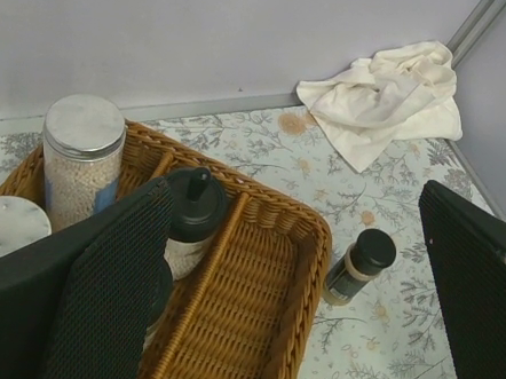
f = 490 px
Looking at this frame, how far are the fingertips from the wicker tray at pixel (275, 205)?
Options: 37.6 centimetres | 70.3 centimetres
37.6 centimetres
